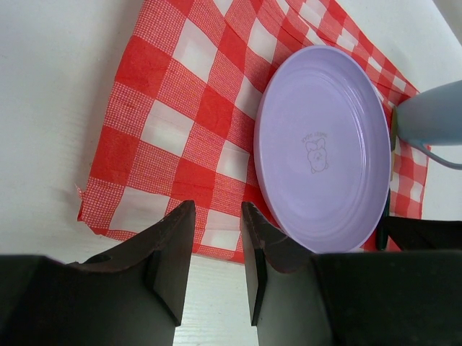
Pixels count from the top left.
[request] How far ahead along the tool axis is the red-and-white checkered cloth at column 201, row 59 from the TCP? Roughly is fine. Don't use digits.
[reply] Four inches.
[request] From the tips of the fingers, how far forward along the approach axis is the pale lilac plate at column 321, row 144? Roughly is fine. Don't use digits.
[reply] Five inches.
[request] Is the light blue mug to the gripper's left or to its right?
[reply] Right.
